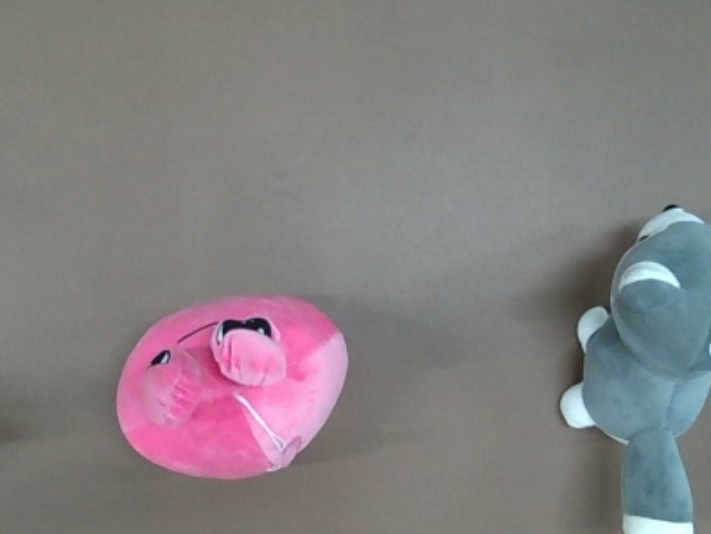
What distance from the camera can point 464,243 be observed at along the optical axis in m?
0.649

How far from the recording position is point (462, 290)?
0.648 metres

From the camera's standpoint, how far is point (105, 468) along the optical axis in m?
0.634

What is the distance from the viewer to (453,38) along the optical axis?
65.2 centimetres

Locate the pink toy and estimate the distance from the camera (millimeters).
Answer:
(230,387), 484 millimeters

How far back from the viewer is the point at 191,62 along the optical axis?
0.645m

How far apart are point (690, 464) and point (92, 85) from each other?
65.9cm

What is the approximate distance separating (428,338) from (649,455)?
21.1 cm

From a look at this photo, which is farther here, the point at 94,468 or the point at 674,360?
the point at 94,468

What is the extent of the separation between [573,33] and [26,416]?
618 millimetres

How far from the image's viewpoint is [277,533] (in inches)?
25.15

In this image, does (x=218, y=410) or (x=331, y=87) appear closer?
(x=218, y=410)

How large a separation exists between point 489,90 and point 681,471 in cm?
36.8

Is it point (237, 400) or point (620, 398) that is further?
point (620, 398)

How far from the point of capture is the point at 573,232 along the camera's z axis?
2.139 feet

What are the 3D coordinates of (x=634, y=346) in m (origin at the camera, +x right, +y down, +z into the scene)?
(0.217, 0.062, 0.542)

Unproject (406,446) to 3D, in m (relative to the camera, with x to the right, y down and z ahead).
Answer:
(0.048, 0.169, 0.644)

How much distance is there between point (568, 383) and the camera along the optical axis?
64.9cm
